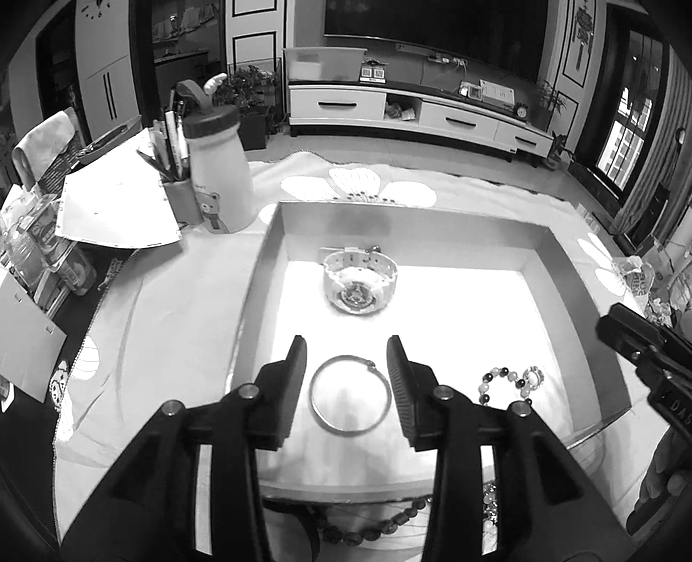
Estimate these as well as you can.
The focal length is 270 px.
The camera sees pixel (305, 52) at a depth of 115.6cm.
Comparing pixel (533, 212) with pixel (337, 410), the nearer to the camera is pixel (337, 410).
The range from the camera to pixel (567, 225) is 36.9cm.
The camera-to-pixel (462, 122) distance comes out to 147.7cm.
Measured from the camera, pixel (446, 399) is 7.1cm away.
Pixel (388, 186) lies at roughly 37.7cm from the camera.
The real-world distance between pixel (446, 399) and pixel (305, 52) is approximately 176.0cm.
